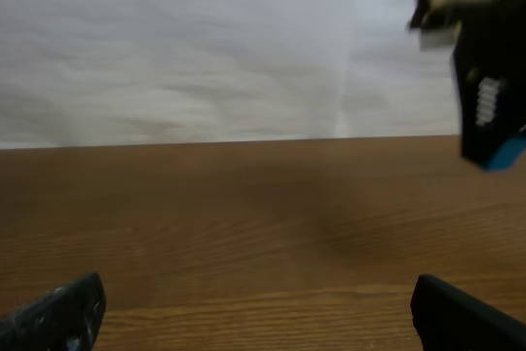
tool tip to the blue cube at <510, 154> along axis (centimetres) = 14
sideways alignment to the blue cube at <510, 154> (centimetres; count right as positive) = +16
